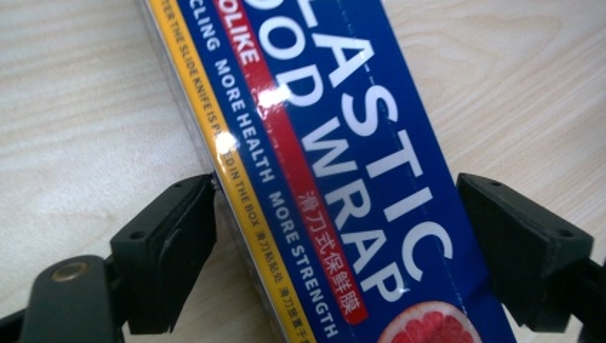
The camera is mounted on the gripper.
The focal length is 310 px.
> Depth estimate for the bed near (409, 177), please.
This image doesn't seem to have a bed in it.
